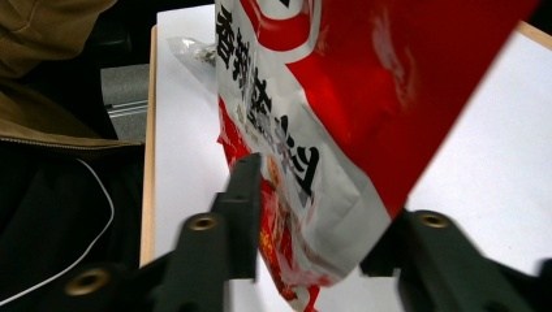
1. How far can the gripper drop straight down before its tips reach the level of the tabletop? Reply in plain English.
I'd estimate 11.4 cm.
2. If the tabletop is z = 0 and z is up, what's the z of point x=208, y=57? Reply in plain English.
It's 1.5 cm up.
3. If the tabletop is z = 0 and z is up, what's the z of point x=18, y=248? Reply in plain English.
Its height is 1.5 cm.
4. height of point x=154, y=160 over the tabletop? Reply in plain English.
Its height is 0.0 cm.
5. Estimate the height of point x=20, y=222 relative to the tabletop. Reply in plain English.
Its height is 1.6 cm.
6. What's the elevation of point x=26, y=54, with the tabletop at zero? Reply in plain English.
Its height is 5.1 cm.
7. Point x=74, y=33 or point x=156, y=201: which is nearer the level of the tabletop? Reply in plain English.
Point x=156, y=201 is lower.
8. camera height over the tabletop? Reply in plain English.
The camera is at 20.4 cm.
